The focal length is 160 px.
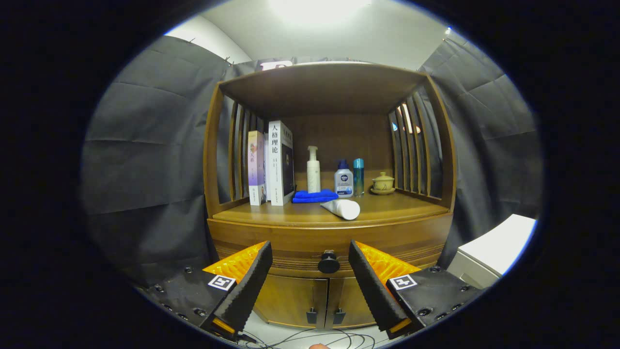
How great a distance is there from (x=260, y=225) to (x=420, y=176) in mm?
447

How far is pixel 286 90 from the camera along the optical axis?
39.2 centimetres

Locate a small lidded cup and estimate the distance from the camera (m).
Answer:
[382, 183], 0.513 m

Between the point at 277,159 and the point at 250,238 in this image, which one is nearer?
the point at 250,238

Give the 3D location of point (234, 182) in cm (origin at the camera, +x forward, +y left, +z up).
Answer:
(40.4, 21.9, -0.7)

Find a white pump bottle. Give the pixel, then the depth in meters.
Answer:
(313, 170), 0.516 meters

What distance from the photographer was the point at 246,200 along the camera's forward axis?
44.3cm

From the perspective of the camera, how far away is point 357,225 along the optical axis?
0.261 metres

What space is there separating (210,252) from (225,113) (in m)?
0.919

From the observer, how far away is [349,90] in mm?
400

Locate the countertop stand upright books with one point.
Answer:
[271, 165]

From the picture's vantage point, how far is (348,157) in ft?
2.026

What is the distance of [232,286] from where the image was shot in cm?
6.0

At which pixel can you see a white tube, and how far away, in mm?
(342, 209), 278 mm

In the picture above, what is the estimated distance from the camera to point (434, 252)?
234 millimetres

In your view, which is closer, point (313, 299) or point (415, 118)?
point (313, 299)

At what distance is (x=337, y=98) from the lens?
1.511ft

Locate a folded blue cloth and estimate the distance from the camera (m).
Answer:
[313,196], 0.458 m

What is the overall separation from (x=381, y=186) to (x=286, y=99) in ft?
1.526

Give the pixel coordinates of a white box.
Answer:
(494, 249)

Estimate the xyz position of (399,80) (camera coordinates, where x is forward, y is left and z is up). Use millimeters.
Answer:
(304, -239, 321)

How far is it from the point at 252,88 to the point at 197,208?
69.5 cm
